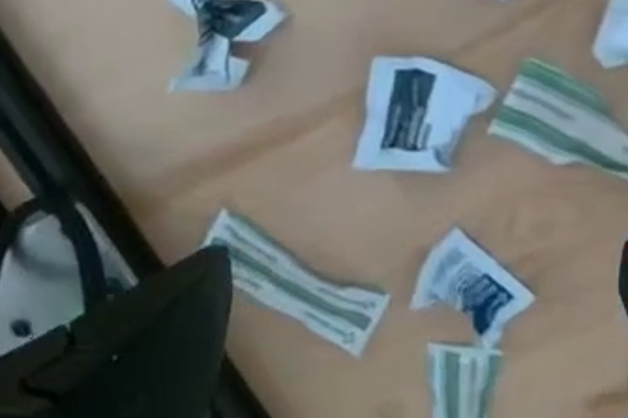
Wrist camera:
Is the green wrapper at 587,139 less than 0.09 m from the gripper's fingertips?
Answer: no
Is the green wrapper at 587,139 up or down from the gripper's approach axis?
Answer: down
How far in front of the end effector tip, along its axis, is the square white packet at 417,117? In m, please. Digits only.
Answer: 0.143
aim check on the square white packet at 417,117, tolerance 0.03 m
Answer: yes
